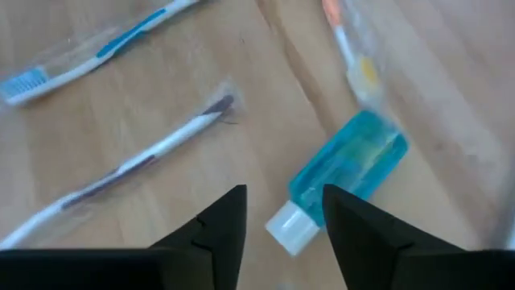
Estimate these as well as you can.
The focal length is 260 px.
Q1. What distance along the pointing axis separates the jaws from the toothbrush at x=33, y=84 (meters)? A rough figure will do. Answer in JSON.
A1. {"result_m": 0.08}

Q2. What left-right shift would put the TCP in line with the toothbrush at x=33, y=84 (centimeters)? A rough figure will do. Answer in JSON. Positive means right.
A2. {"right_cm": -16}

